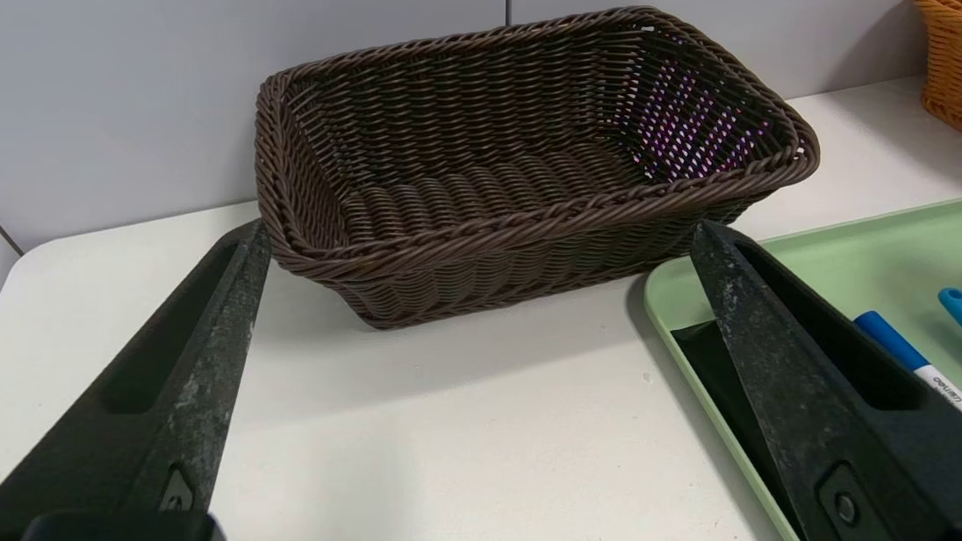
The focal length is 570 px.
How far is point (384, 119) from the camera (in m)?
0.41
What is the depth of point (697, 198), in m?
0.28
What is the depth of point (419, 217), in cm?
41.2
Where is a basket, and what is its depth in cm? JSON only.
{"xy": [495, 164], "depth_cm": 44.8}
